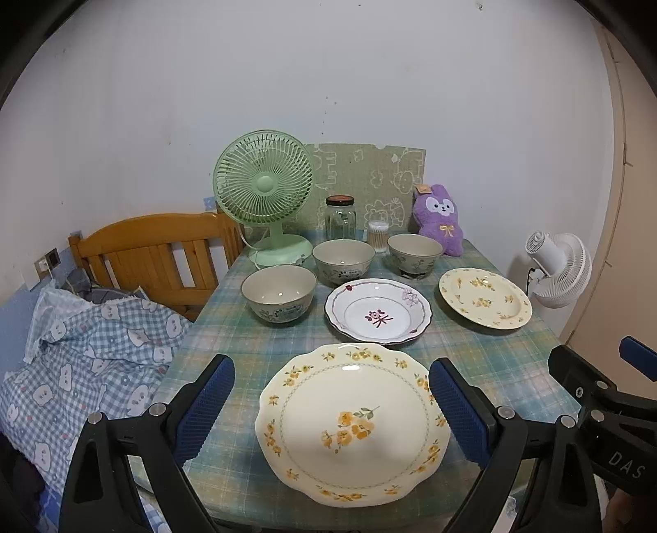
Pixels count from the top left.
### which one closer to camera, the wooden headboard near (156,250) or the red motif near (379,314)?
red motif

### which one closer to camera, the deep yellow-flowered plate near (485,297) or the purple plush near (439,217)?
deep yellow-flowered plate

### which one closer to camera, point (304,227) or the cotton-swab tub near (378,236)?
cotton-swab tub near (378,236)

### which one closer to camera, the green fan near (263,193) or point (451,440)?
point (451,440)

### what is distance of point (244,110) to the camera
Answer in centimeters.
56.3

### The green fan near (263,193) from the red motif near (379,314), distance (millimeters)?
324

